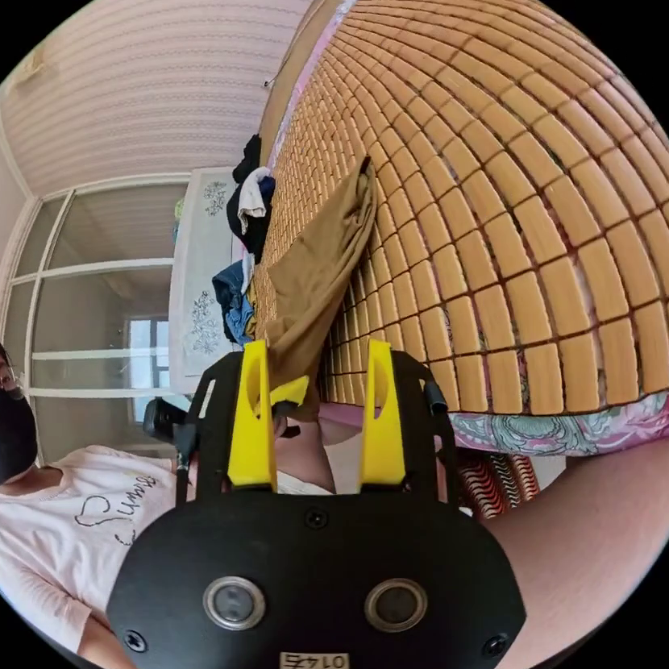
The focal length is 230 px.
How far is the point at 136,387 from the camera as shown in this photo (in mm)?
1163

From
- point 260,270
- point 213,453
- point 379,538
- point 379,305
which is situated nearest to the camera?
point 379,538

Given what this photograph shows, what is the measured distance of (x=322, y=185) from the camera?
0.34 metres

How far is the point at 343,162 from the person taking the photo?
0.27m

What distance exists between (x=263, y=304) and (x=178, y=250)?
1.04 m

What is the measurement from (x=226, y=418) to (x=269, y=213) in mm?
804

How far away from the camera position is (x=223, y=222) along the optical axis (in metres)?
1.43

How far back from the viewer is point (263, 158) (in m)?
0.96

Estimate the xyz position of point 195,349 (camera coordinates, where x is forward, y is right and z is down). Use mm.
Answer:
(1229, -856, 88)

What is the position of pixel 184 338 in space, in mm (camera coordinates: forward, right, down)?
(1215, -933, 22)

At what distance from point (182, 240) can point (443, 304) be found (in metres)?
1.76

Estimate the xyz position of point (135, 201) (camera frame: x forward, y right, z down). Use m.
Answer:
(1.330, -1.773, -1.234)

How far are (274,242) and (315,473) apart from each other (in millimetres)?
644

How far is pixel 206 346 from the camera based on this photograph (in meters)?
1.25

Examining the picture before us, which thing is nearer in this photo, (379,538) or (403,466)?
(379,538)

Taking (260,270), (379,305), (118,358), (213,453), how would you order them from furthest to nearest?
(118,358) → (260,270) → (379,305) → (213,453)

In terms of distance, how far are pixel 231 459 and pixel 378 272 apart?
20.9 centimetres

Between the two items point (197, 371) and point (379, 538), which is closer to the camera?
point (379, 538)

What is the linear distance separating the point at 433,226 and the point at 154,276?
1876 mm

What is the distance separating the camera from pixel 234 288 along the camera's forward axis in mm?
962

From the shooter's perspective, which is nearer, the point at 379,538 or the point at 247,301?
the point at 379,538

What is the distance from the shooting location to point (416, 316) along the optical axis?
182 mm

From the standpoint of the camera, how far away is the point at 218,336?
1.29 meters
